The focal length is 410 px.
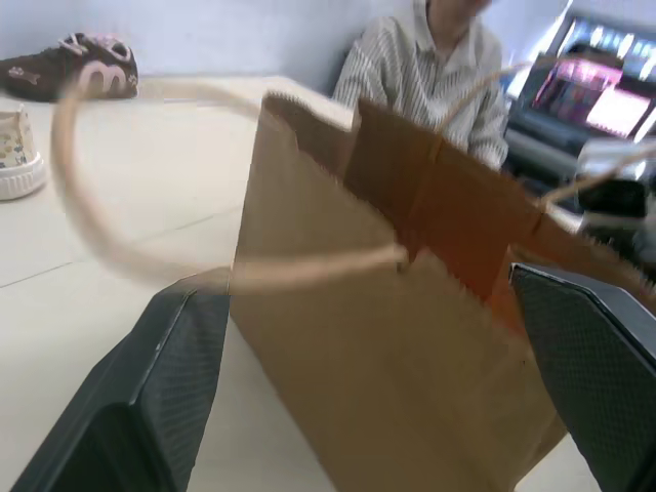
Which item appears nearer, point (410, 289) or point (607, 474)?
point (607, 474)

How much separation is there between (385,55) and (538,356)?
0.991 meters

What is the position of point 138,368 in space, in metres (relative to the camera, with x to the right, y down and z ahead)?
(-0.028, 0.018, 0.060)

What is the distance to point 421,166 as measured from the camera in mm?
281

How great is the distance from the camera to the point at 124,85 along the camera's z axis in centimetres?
56.3

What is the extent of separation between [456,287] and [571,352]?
0.181 feet

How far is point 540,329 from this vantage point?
0.087 meters

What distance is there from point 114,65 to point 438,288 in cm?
58.2

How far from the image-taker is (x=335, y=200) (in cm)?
16.7

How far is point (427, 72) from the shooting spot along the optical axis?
982mm

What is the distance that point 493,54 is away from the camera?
40.55 inches

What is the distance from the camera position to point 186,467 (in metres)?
0.068

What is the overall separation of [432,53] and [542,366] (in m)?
1.030

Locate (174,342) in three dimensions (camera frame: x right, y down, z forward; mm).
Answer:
(-25, 15, 66)

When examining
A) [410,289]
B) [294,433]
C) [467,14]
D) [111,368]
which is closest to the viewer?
[111,368]

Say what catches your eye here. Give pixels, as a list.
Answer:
- bag (390, 369)

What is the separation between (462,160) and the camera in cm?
26.2

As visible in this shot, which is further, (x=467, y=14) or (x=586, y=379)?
(x=467, y=14)
